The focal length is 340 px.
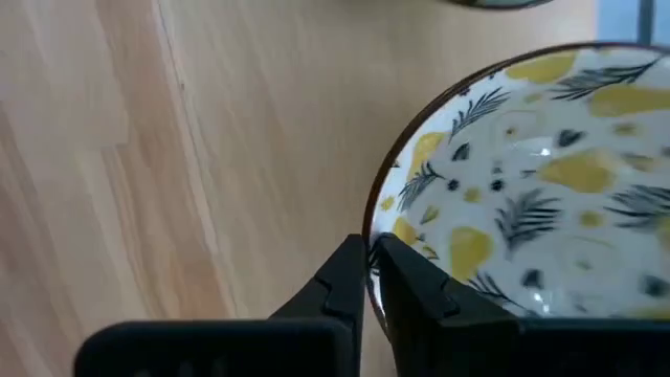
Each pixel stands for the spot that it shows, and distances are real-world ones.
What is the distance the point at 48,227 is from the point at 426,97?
32.9cm

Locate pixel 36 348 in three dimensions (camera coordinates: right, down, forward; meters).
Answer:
(-0.251, 0.131, 0.276)

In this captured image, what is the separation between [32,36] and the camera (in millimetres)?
235

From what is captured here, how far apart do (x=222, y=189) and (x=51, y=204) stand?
12.7 centimetres

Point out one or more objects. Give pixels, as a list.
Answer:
- yellow-leaf patterned mini bowl (534,199)

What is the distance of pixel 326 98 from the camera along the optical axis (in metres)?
0.288

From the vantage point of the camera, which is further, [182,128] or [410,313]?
[182,128]

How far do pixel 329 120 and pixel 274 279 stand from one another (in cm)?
15.1

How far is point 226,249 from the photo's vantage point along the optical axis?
0.295 meters

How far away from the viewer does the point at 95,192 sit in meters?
0.263

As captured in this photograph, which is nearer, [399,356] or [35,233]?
[399,356]

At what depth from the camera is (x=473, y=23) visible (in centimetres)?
30.1

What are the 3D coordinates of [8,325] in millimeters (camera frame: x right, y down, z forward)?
(-265, 108, 268)

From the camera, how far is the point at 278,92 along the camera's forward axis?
0.279 meters

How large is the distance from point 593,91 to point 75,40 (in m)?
0.313

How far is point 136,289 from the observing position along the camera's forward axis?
0.285 metres

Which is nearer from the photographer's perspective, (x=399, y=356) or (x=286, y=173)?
(x=399, y=356)

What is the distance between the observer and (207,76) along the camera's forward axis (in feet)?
0.868
